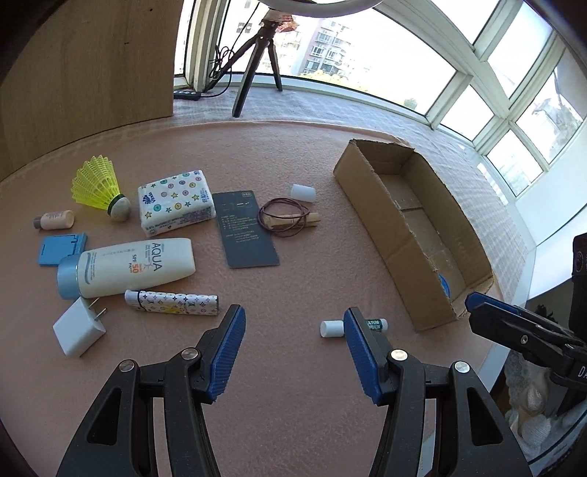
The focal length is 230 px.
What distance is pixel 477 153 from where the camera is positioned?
1028mm

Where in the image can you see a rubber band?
(289,218)

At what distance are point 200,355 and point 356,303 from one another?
18.5cm

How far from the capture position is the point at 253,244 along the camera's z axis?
0.225 m

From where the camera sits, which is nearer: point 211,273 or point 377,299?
point 211,273

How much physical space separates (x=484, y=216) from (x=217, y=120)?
2.400 feet

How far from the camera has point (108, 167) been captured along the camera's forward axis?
17.4cm

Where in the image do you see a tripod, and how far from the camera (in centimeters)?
[256,62], 28.5 centimeters

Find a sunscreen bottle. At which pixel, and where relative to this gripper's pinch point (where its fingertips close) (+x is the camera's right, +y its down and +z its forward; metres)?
(135, 265), offset (-0.131, -0.022, 0.022)

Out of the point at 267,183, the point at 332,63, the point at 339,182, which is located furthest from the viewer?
the point at 332,63

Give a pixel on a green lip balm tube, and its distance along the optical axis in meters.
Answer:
(332,327), 0.193 meters

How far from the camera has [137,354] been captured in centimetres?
14.1

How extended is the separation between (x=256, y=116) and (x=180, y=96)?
16.8 cm

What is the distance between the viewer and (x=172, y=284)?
0.592 feet

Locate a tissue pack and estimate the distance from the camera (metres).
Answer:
(176, 207), 0.188 metres

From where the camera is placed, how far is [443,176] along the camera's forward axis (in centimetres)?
49.2

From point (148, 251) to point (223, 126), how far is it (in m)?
0.243

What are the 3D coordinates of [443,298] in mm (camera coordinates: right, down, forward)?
(149, 49, 189)

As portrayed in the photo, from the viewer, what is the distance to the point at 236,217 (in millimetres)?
234

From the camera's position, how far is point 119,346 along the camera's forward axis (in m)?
0.137

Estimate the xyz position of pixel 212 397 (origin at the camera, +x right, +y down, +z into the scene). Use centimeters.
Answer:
(-2.7, 4.9, 6.0)

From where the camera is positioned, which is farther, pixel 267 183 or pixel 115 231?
pixel 267 183

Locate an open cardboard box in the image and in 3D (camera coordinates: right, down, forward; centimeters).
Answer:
(414, 252), at (12.6, 0.3, 21.4)
